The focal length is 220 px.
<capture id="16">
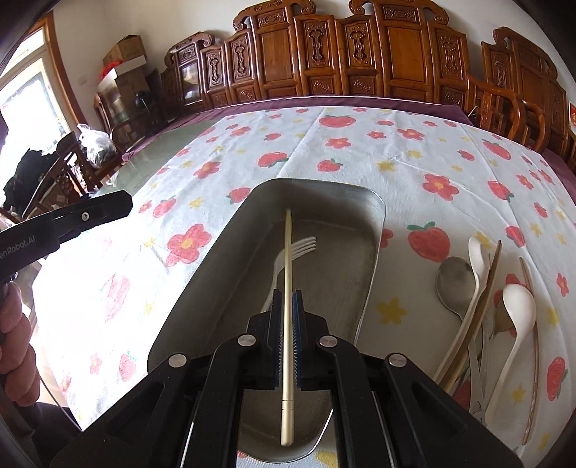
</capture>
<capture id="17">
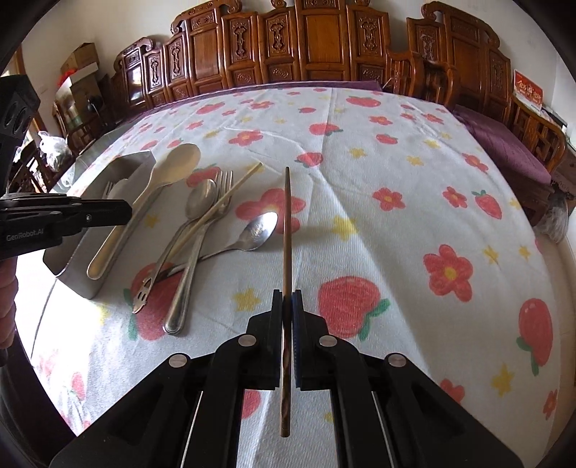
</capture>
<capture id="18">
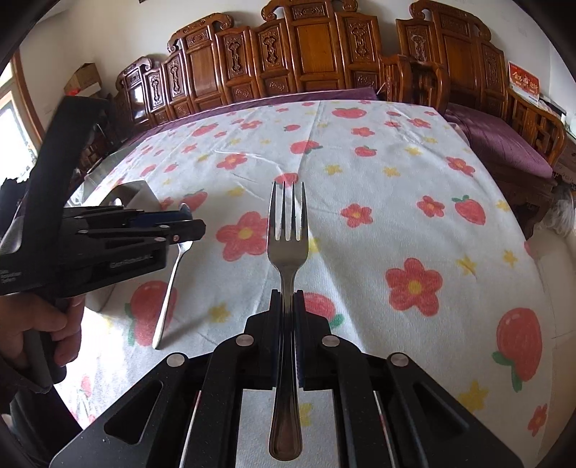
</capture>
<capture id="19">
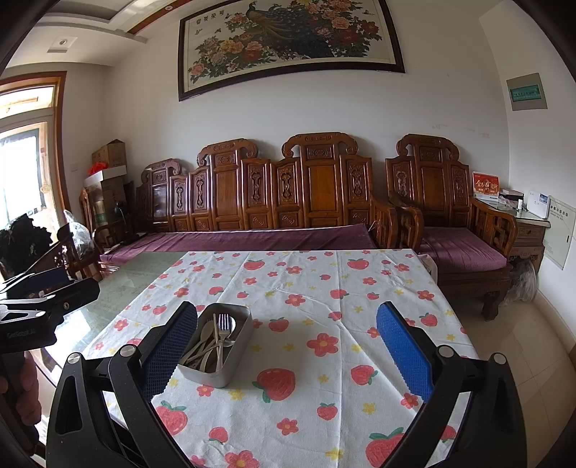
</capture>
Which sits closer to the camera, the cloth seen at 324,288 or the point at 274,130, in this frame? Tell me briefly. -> the cloth seen at 324,288
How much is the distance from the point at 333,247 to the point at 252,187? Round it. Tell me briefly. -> It comes to 76 cm.
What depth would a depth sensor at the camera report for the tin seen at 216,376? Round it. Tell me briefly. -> Depth: 34 cm.
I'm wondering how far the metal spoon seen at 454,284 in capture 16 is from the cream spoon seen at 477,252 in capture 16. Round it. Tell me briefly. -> Best guess: 4 cm.
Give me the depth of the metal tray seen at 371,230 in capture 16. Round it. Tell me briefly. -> Its depth is about 20 cm.
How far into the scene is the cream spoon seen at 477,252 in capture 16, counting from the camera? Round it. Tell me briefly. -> It's roughly 14 cm from the lens.
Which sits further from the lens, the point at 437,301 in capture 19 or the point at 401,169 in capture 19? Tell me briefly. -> The more distant is the point at 401,169 in capture 19.
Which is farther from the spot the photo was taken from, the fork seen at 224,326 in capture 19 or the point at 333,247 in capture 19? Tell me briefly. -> My answer is the point at 333,247 in capture 19.
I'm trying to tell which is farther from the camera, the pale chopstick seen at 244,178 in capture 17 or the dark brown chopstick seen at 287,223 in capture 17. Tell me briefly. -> The pale chopstick is the farther one.
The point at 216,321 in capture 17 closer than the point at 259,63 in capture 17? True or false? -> True
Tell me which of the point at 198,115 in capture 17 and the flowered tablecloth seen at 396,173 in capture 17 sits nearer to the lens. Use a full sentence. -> The nearer one is the flowered tablecloth seen at 396,173 in capture 17.
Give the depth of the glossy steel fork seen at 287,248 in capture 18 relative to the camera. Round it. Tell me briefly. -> Estimated at 14 cm.
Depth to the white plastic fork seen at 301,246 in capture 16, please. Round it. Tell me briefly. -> Looks like 22 cm.
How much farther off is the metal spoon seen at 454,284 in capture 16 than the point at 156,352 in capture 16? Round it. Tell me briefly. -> Something like 3 cm.
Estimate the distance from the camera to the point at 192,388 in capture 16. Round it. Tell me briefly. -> Roughly 6 cm from the viewpoint.
